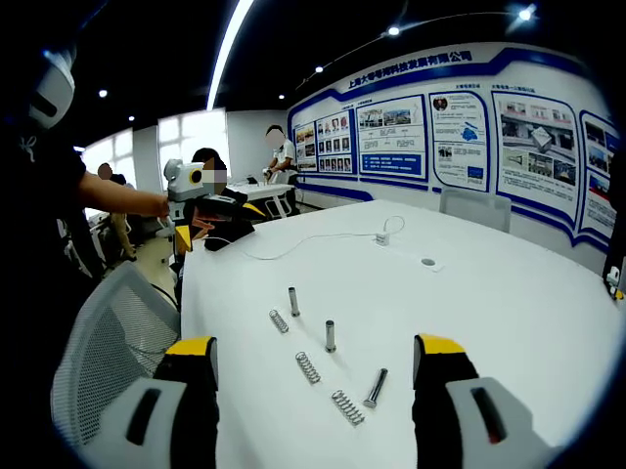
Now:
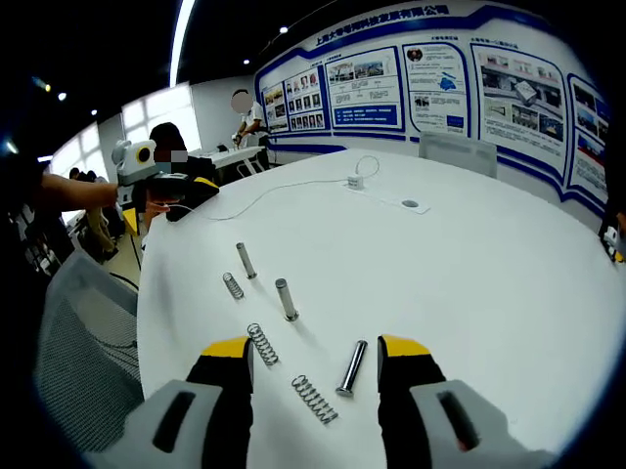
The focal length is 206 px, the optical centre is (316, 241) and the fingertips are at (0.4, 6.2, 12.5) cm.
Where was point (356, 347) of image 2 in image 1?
[379, 373]
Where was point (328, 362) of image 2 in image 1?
[358, 382]
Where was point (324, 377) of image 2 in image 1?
[355, 392]
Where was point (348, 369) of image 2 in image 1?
[373, 387]
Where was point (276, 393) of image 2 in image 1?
[317, 403]
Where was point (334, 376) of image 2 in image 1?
[362, 392]
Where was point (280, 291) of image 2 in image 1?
[327, 330]
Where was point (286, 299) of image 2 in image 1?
[330, 336]
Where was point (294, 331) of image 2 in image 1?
[332, 360]
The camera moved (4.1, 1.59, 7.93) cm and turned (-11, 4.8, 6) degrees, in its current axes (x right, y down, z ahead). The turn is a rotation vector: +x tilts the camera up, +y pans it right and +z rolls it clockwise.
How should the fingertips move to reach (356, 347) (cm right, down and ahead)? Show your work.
In image 1: (379, 373)
Lens distortion: too large to triangulate
Estimated depth ≈ 18.7 cm
Right of the camera ≈ 4.0 cm
Down from the camera ≈ 10.8 cm
From the fingertips = (right, down, depth) - fingertips = (4.0, 10.8, 18.7) - (0.4, 6.2, 12.5) = (3.6, 4.6, 6.2) cm
Between the fingers? no
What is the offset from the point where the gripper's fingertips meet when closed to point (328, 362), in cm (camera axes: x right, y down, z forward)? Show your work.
In image 1: (358, 382)
Lens distortion: too large to triangulate
Estimated depth ≈ 17.7 cm
Right of the camera ≈ 1.1 cm
Down from the camera ≈ 11.8 cm
From the fingertips = (right, down, depth) - fingertips = (1.1, 11.8, 17.7) - (0.4, 6.2, 12.5) = (0.7, 5.6, 5.2) cm
Between the fingers? no
